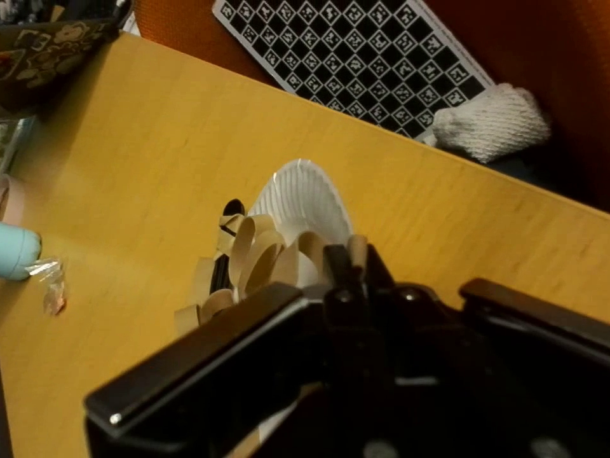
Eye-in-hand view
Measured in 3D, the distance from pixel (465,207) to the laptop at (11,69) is 60.9 centimetres.
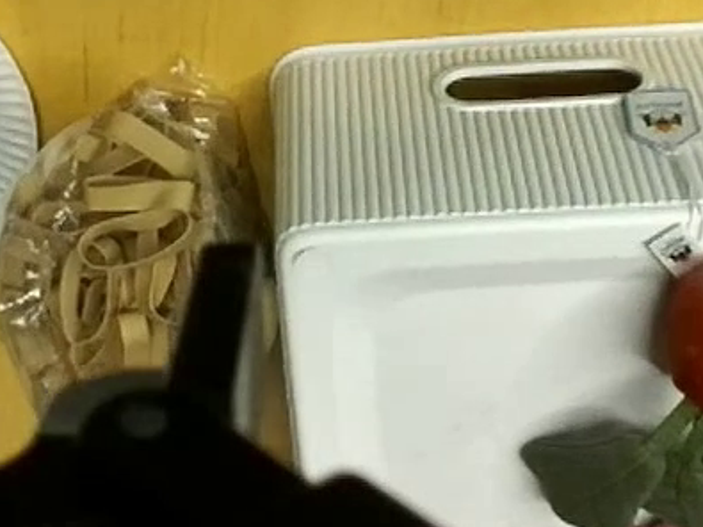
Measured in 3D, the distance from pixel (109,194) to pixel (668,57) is 29.5 centimetres.
